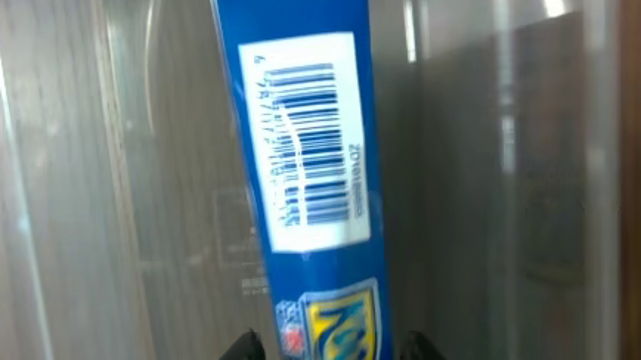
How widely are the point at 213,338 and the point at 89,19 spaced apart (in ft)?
0.42

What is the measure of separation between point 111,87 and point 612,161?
205 millimetres

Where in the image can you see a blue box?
(309,152)

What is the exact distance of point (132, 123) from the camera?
178 mm

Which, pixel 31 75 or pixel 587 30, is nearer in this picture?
pixel 31 75

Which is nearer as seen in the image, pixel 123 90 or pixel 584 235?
pixel 123 90

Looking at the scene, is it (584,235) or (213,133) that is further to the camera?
(584,235)

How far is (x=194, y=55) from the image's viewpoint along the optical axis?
0.586 feet

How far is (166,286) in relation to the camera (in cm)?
18.5

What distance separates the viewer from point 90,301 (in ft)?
0.60

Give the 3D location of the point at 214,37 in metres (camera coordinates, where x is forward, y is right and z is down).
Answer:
(0.179, -0.039, -0.052)

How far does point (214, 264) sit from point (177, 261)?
0.046 ft

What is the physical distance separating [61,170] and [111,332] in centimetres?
6.4

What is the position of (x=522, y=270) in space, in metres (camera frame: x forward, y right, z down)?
(0.202, 0.087, 0.039)

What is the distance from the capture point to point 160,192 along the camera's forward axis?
18.2 centimetres

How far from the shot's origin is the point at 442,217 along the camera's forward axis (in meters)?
0.20

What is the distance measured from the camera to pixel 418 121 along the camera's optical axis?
0.626ft

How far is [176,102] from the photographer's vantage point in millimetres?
179
